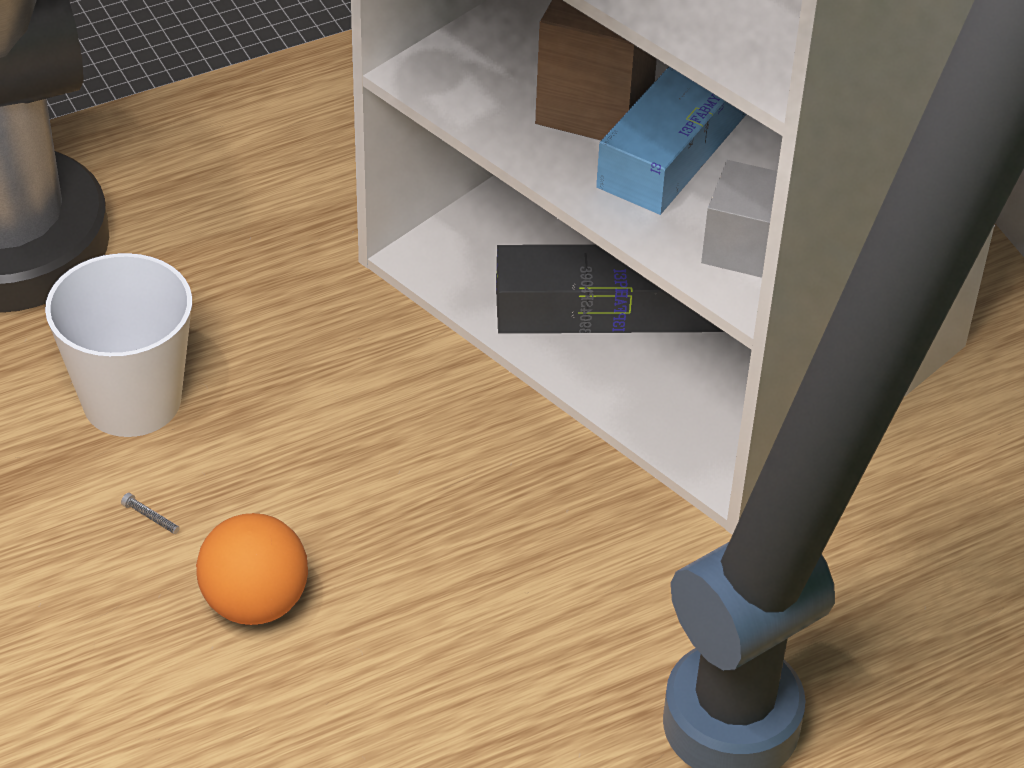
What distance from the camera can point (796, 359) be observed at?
4.591 ft

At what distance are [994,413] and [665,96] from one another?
31.9 cm

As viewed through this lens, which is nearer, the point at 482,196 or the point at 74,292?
the point at 74,292

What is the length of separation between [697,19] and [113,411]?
465 mm

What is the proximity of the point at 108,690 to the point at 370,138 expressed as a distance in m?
0.41

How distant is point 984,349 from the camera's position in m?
1.60

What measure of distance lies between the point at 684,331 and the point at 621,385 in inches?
2.60

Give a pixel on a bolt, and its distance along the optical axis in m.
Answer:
(149, 513), 1.474 m

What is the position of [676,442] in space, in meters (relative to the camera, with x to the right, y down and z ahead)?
(0.106, 0.038, 1.523)

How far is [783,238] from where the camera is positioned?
1.29m

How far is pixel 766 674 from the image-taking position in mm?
1311

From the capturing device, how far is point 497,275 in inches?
62.40

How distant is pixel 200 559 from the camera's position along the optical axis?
1.40 meters

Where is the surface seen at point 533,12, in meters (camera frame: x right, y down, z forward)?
(0.014, -0.246, 1.562)

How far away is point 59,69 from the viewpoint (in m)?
1.49

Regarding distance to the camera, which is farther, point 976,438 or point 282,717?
point 976,438

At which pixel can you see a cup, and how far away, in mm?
(123, 321), 1542 mm

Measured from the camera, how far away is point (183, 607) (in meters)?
1.43
